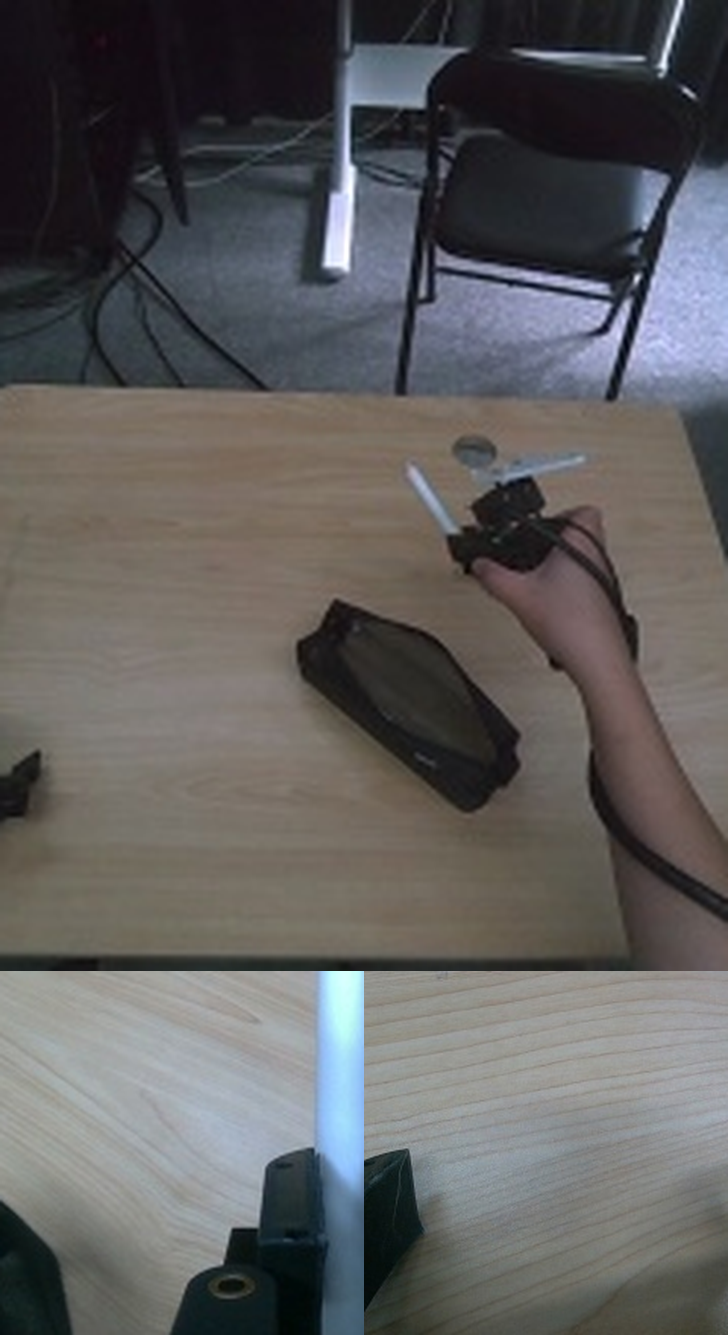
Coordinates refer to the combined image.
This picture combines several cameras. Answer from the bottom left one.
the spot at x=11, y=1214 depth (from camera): 19 centimetres
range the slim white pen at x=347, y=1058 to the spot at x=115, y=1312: 14 centimetres
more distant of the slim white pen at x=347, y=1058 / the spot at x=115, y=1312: the spot at x=115, y=1312
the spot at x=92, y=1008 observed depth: 29 centimetres
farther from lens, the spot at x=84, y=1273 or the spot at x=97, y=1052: the spot at x=97, y=1052
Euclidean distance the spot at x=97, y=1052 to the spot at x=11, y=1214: 11 centimetres
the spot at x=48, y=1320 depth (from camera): 17 centimetres
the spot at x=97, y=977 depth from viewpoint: 29 centimetres
